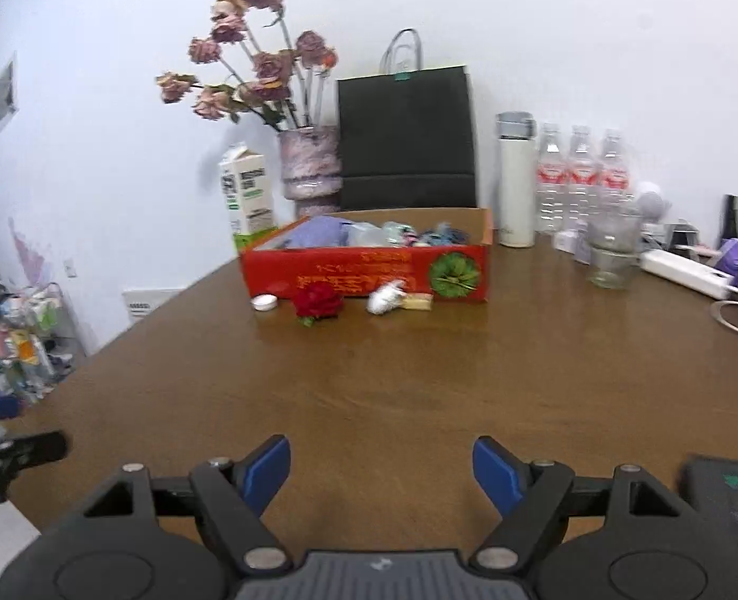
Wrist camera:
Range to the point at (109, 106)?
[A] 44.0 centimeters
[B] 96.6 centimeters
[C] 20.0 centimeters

[B] 96.6 centimeters

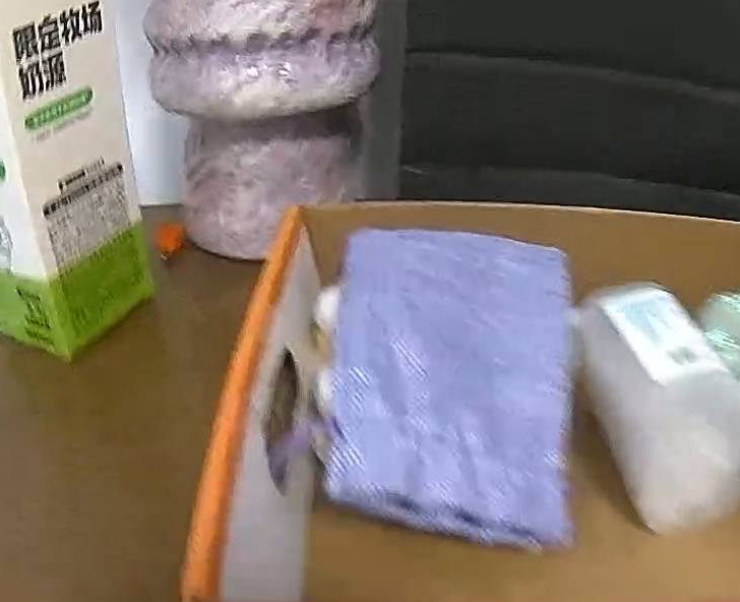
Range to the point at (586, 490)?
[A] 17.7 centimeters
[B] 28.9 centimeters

[B] 28.9 centimeters

